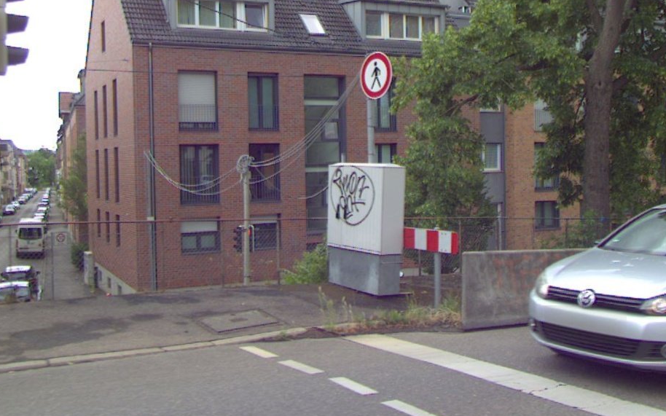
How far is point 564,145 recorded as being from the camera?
18.8m

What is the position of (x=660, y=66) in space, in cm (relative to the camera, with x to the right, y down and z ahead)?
(648, -273, 1493)

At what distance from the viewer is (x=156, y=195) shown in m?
26.9

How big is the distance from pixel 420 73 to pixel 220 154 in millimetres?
14946

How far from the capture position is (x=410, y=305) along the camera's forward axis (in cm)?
856

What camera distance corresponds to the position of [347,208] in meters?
9.52

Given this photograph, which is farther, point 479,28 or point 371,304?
point 479,28

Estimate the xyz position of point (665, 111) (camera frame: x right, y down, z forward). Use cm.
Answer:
(657, -186, 1494)

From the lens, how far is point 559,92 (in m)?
17.9

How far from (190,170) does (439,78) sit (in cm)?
1792

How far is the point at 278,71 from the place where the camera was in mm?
29102

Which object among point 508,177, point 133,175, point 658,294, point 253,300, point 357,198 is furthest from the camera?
point 508,177

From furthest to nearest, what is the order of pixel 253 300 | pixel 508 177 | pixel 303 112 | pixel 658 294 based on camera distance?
pixel 508 177
pixel 303 112
pixel 253 300
pixel 658 294

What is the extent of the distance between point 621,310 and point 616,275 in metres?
0.31

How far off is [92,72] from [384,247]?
27735 millimetres

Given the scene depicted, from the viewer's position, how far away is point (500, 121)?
35437mm

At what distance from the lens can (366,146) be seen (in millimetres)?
31256

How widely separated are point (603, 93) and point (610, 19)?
143 cm

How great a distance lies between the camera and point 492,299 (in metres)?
8.42

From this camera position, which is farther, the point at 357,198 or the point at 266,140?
the point at 266,140

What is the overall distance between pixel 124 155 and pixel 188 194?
287cm

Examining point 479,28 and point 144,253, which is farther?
point 144,253

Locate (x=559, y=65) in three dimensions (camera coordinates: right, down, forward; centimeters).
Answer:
(436, -267, 1435)
